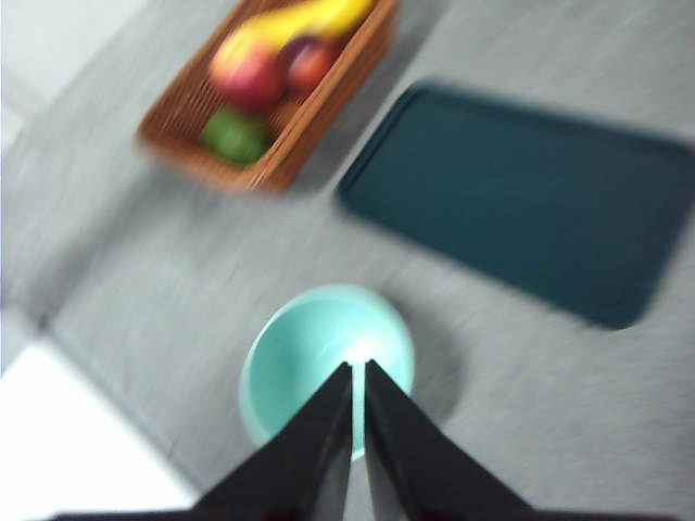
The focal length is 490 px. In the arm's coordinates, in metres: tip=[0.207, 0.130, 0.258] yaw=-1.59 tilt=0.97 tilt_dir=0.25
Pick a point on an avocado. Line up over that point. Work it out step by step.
Avocado: pixel (236, 135)
Where the gripper would land: (489, 490)
Offset right in the picture ≈ -0.191 m
Offset up in the picture ≈ 0.311 m
Picture right, in the arm's axes = (cos(yaw), sin(yaw)) = (cos(-1.59), sin(-1.59)) = (-0.019, -1.000)
Picture up, in the arm's axes = (-sin(yaw), cos(yaw)) = (1.000, -0.019)
Move = offset right * picture right + offset up * picture up = -0.191 * (-0.019, -1.000) + 0.311 * (1.000, -0.019) = (0.315, 0.185) m
Goal = tip + move = (0.207, 0.130) + (0.315, 0.185) = (0.522, 0.315) m
Distance to move = sqrt(0.315^2 + 0.185^2) = 0.365 m
Lined up already (within 0.02 m)? 0.365 >= 0.02, so no
